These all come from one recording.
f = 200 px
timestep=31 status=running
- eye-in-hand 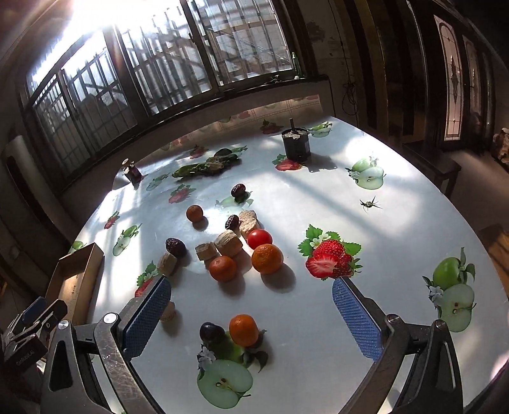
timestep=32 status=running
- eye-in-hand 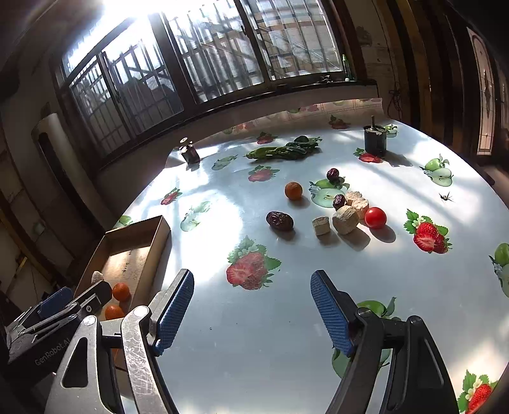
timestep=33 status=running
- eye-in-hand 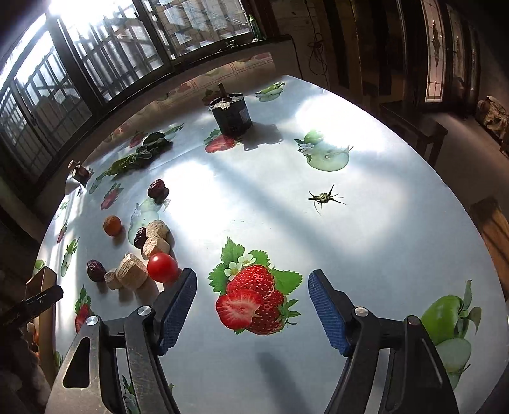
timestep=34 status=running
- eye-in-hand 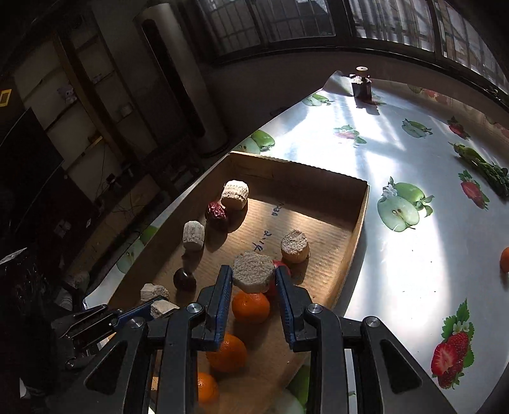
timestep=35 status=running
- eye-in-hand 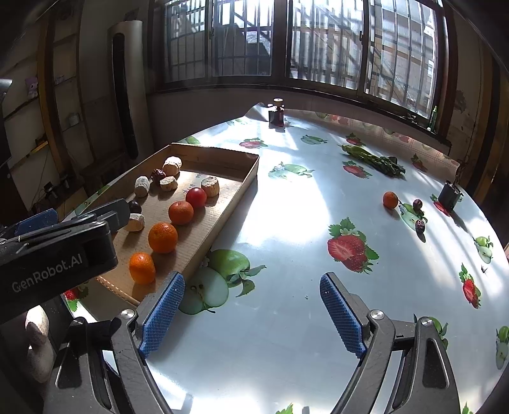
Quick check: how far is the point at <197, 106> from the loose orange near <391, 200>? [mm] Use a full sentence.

In the real scene, the point at <197, 106> and the loose orange near <391, 200> are separated by 1687 millimeters, point to point.

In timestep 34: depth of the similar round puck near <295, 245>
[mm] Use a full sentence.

Measured from the camera, the similar round puck near <295, 245> is 180 millimeters away.

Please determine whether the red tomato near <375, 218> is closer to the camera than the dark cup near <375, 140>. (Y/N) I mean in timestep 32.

Y

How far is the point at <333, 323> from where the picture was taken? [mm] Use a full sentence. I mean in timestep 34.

Along the camera's viewing axis, the point at <333, 323> is 67 millimeters out.

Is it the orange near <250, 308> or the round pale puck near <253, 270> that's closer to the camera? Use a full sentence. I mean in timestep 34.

Of the orange near <250, 308> and the round pale puck near <253, 270>, the camera is closer to the round pale puck.

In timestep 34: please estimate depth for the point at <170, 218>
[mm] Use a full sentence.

Relative to the camera, the point at <170, 218> sits at a depth of 237 millimeters.

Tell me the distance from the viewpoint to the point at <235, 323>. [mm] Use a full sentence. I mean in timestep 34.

Seen from the camera, the point at <235, 323> lies at a depth of 168 millimeters.

